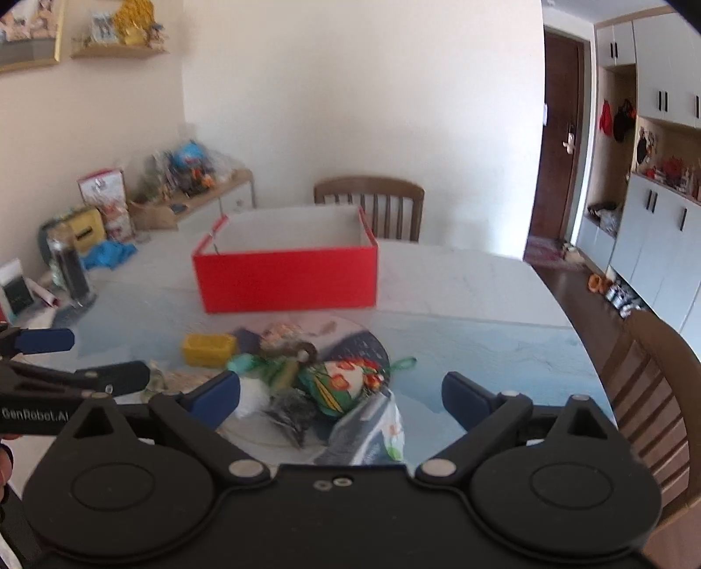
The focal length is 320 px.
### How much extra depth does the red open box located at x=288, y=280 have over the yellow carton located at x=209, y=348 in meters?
0.091 m

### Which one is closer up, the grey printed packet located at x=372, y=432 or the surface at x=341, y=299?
the grey printed packet located at x=372, y=432

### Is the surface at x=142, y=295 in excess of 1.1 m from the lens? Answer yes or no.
no

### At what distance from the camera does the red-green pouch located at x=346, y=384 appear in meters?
0.327 m

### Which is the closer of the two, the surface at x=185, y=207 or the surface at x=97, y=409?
the surface at x=97, y=409

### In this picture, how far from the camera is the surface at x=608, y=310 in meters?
1.814 m

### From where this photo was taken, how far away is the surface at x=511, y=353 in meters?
0.418 m

